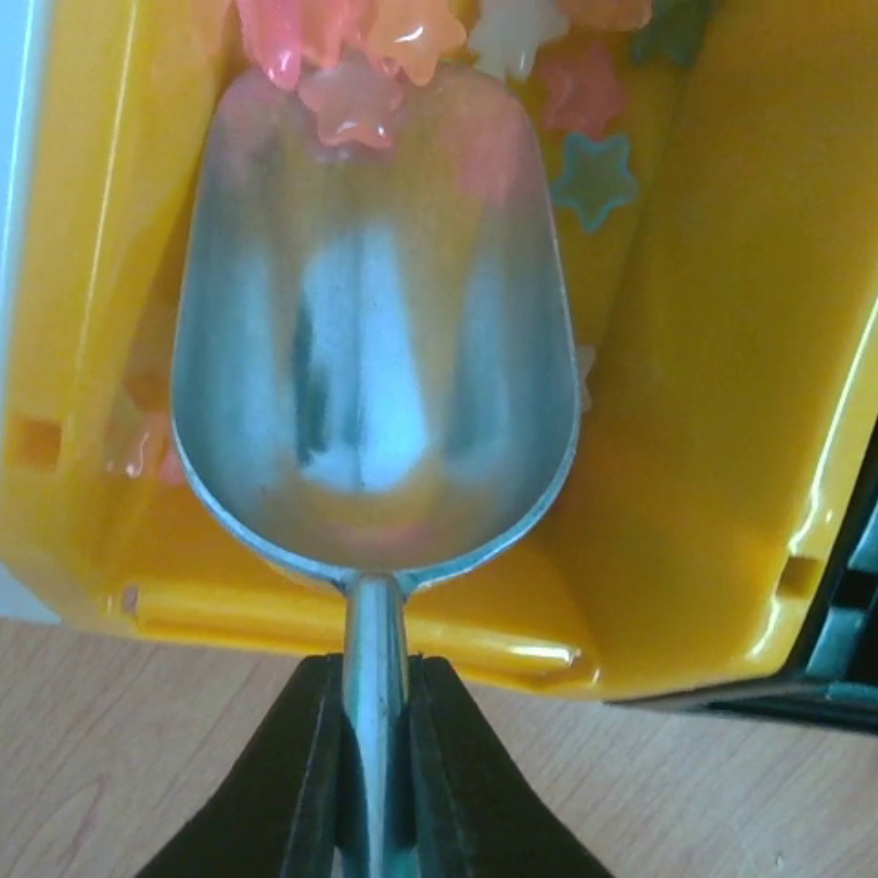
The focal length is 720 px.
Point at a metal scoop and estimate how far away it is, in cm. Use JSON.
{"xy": [375, 401], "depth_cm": 11.0}
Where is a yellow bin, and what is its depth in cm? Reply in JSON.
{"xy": [747, 297], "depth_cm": 12.2}
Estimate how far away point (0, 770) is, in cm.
19.6
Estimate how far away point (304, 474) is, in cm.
10.3
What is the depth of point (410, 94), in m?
0.136
